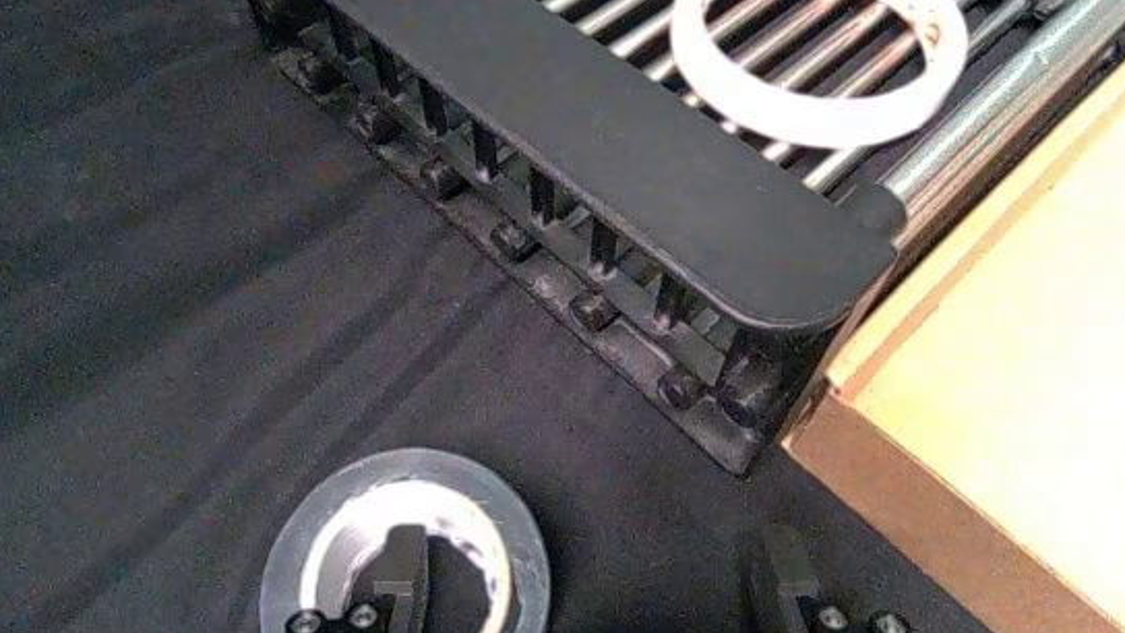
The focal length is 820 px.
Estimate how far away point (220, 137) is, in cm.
26.8
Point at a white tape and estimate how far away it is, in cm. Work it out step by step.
Position in the image: (799, 118)
Endpoints: (674, 18), (964, 63)
Span in the image = sqrt((964 - 674)^2 + (63 - 18)^2) = 293 px
True span ≈ 9.2 cm
Depth = focal length * true span / span in the image = 820 * 9.2 / 293 = 25.7 cm
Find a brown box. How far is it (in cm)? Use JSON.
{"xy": [1016, 416], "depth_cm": 21.3}
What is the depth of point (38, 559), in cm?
19.3
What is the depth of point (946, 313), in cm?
23.0
